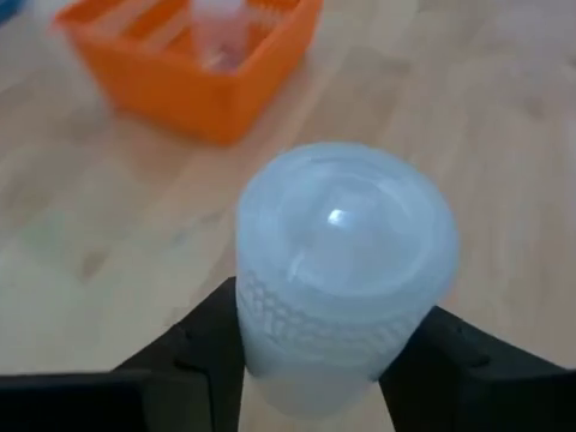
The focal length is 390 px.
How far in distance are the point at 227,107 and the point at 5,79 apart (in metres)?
0.179

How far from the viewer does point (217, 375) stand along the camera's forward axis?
0.065m

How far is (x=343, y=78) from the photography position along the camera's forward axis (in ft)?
0.934

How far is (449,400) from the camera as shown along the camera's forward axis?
6.4 centimetres

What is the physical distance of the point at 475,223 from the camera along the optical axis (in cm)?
21.1

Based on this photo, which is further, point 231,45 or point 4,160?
point 231,45

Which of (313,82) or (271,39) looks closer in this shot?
(271,39)

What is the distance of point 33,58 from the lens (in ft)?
0.902

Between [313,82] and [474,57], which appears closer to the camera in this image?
[313,82]

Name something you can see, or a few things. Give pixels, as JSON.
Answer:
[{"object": "tiny white round vial", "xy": [345, 259]}]

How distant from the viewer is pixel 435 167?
0.234 meters

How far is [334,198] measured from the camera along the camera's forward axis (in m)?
0.065

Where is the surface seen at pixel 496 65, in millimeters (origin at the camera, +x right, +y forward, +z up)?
(161, 309, 117)

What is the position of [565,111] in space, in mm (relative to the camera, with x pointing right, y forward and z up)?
(193, 279, 73)

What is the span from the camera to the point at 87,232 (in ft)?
0.618

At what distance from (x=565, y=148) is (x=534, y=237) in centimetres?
8.6

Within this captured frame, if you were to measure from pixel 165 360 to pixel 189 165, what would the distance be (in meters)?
0.174

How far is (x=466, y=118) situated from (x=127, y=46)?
214mm
